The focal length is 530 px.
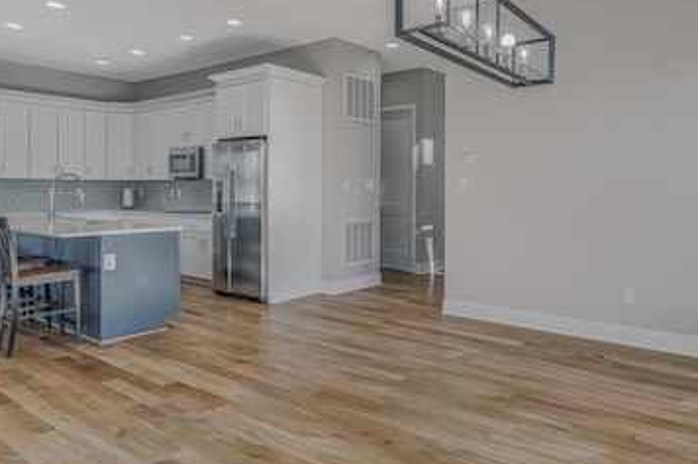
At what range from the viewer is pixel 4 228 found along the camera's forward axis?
4.29 m

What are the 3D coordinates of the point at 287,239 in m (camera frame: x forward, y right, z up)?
(5.98, -0.63, -0.06)

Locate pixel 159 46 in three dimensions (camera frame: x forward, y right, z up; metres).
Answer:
(6.65, -2.27, 2.31)

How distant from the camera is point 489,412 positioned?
2942mm

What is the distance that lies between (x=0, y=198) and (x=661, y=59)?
8.23m

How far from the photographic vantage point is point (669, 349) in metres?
3.77

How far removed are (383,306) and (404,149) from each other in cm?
299

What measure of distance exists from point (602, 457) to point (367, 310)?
3216 millimetres

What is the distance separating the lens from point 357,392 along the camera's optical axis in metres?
3.31

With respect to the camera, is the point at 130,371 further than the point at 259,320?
No

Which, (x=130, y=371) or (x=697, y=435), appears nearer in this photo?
(x=697, y=435)

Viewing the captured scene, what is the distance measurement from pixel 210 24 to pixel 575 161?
13.3 ft

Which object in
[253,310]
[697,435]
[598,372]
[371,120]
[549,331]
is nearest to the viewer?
[697,435]

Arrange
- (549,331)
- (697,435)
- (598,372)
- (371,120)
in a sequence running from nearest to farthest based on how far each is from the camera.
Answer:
(697,435) → (598,372) → (549,331) → (371,120)

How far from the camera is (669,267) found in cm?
373

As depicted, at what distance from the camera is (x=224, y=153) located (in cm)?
611

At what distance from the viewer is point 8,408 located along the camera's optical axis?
129 inches

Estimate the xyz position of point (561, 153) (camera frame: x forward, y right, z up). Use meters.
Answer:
(4.24, 1.82, 0.67)

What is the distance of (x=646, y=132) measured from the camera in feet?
12.3

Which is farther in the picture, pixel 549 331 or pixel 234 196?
pixel 234 196

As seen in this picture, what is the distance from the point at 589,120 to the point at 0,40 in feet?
21.8

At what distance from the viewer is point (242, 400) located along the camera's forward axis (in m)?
3.26

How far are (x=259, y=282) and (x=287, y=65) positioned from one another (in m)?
2.75
